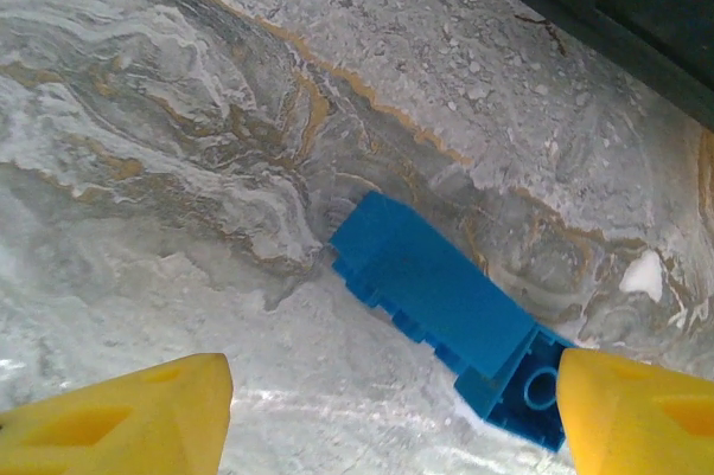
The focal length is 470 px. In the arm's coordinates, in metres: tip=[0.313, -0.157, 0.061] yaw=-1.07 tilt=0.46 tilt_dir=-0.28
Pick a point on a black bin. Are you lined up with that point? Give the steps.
Black bin: pixel (639, 0)
Going straight down, the gripper lands at: (339, 303)
Offset right in the image ≈ 0.065 m
Offset up in the image ≈ 0.079 m
Image right, in the arm's axes = (cos(yaw), sin(yaw)) = (cos(-1.07), sin(-1.07)) = (0.480, -0.877)
Image up, in the arm's axes = (-sin(yaw), cos(yaw)) = (0.877, 0.480)
Move = offset right × image right + offset up × image up = 0.065 × (0.480, -0.877) + 0.079 × (0.877, 0.480) = (0.100, -0.019) m
Target = tip + move = (0.313, -0.157) + (0.100, -0.019) = (0.413, -0.176) m
Distance to move = √(0.100² + (-0.019)²) = 0.102 m
Lined up (within 0.02 m)? 0.102 ≥ 0.02, so no
